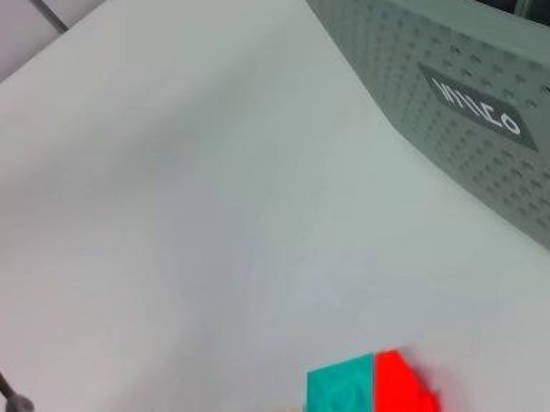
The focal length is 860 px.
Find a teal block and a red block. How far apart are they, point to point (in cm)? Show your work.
Teal block: pixel (338, 411), depth ~ 34.7 cm
Red block: pixel (404, 405), depth ~ 32.9 cm
Gap in the image plane ~ 2.7 cm
Depth gap = 34.7 - 32.9 = 1.8 cm
Straight-line distance = sqrt(gap in the image plane**2 + depth gap**2) = sqrt(2.7**2 + 1.8**2) = 3.2 cm
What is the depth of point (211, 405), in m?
0.392
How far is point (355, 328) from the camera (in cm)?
38.3
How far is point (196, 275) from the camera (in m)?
0.454
